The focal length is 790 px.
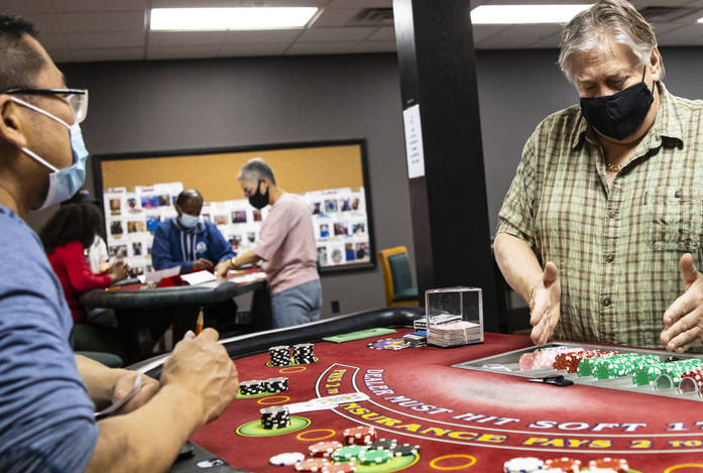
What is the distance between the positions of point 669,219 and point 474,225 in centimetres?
180

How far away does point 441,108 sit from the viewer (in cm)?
377

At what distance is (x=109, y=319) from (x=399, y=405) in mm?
4376

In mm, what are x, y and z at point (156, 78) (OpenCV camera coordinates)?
(-1929, -1584, 8029)

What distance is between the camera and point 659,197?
208 centimetres

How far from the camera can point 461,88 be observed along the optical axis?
3.80 meters

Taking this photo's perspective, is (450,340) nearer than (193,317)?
Yes

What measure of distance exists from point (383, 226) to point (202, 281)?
3529 mm

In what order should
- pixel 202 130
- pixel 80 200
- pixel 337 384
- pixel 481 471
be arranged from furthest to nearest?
pixel 202 130, pixel 80 200, pixel 337 384, pixel 481 471

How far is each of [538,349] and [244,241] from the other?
21.8 ft

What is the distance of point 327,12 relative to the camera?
21.7 ft

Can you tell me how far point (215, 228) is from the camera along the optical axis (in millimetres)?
6641

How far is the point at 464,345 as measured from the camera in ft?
7.04

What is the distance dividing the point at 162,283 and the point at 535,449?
14.8 ft

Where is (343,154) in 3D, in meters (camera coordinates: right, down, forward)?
(-0.08, -0.87, 8.45)

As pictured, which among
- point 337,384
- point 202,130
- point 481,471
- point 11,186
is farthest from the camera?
point 202,130

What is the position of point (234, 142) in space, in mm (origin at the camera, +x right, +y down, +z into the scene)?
(-1189, -966, 8214)

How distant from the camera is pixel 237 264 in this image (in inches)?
233

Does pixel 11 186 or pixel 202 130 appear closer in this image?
pixel 11 186

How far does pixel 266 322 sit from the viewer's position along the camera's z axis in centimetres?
559

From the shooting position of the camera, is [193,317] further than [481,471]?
Yes

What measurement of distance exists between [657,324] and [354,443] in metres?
1.15

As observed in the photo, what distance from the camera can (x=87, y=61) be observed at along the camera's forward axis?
25.8 feet
